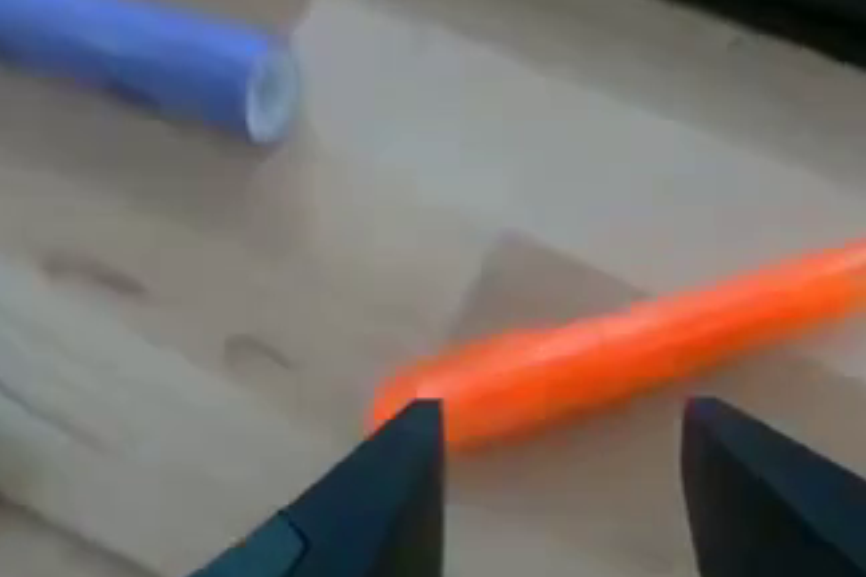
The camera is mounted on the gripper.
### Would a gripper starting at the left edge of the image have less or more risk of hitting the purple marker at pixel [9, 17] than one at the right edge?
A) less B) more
B

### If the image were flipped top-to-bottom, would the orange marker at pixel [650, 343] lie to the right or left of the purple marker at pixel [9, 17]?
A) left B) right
B

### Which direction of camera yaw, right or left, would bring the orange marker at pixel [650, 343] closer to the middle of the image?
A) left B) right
B

